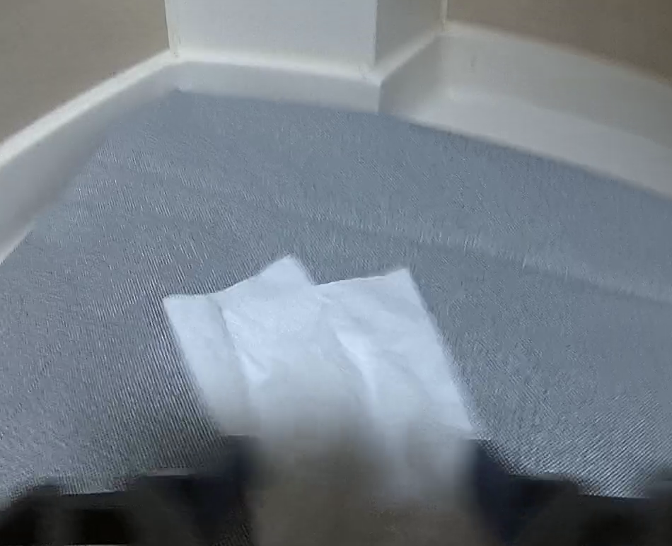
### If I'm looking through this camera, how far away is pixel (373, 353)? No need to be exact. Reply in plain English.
From where the picture was taken, pixel (373, 353) is about 0.19 m away.

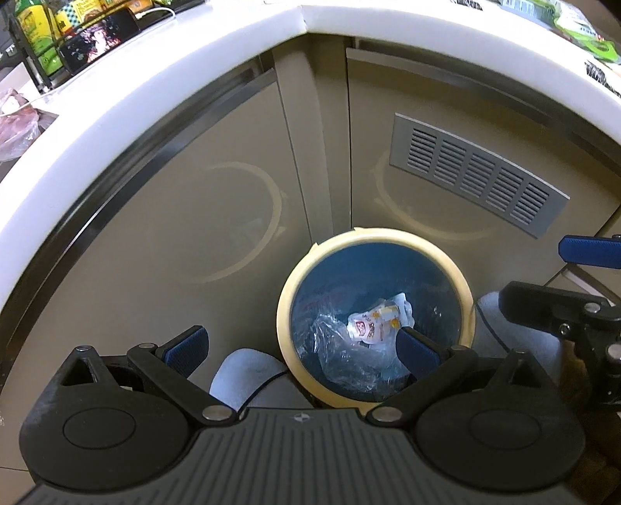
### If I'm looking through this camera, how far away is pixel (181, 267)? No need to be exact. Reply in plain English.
From where the picture was taken, pixel (181, 267) is about 0.29 m away.

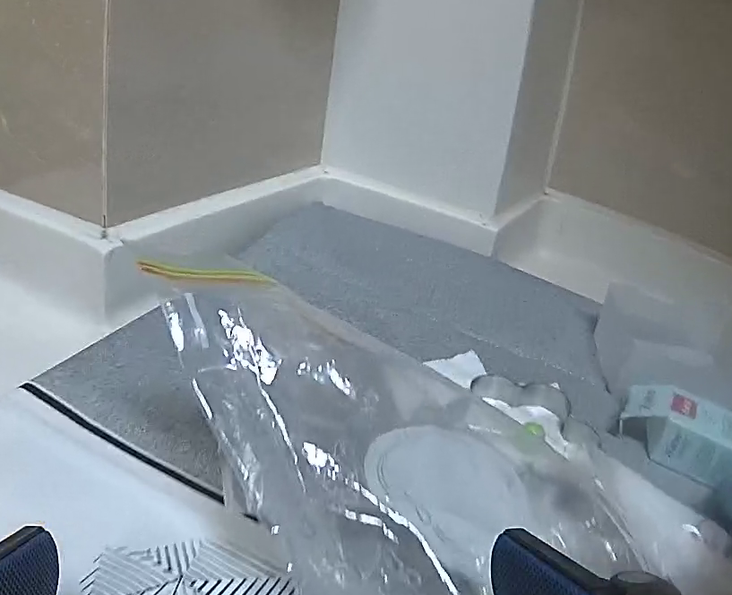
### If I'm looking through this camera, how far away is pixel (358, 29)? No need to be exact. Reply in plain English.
From where the picture was taken, pixel (358, 29) is about 0.49 m away.

